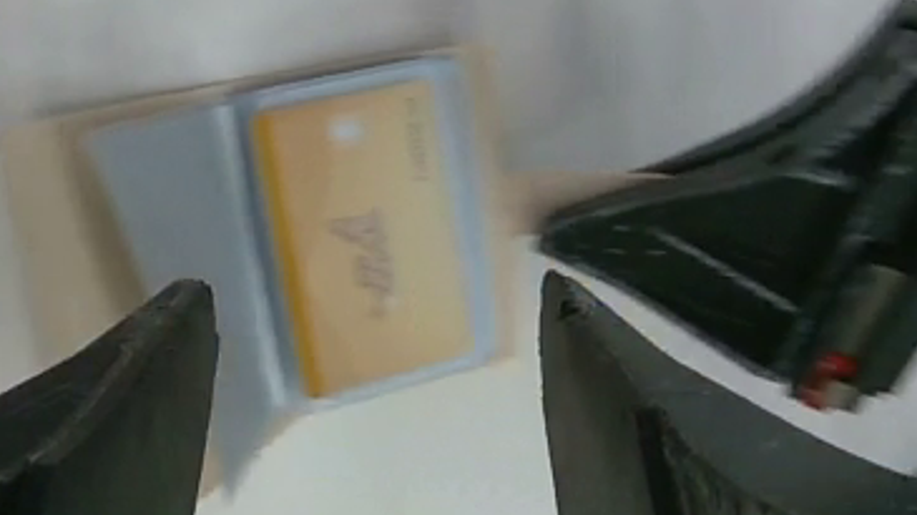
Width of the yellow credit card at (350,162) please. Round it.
Approximately 6 cm.
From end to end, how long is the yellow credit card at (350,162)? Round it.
Roughly 8 cm at its longest.
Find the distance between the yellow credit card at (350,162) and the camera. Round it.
About 28 cm from the camera.
